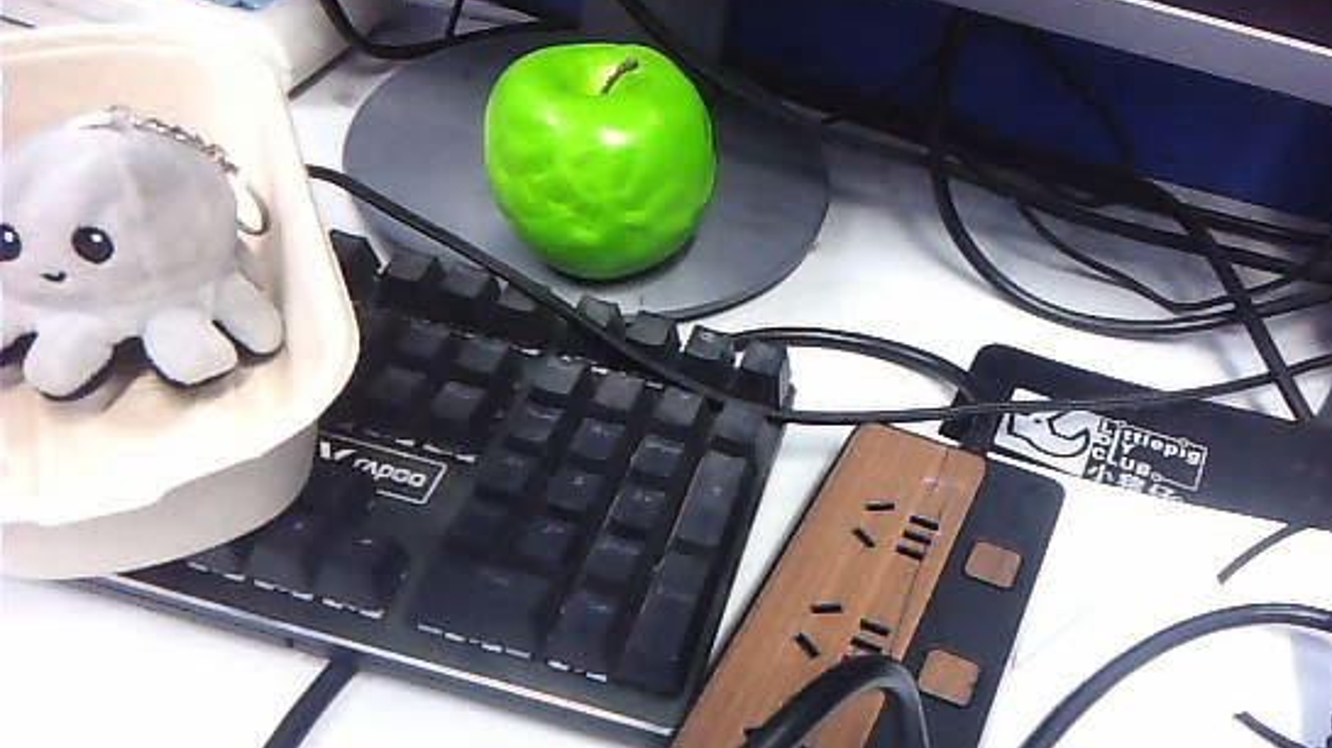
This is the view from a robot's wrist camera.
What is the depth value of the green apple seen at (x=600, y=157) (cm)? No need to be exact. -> 36
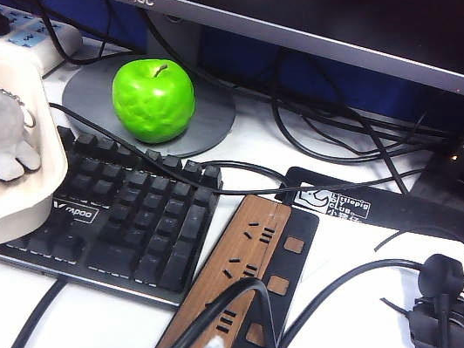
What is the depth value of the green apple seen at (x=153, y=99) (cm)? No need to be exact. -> 36
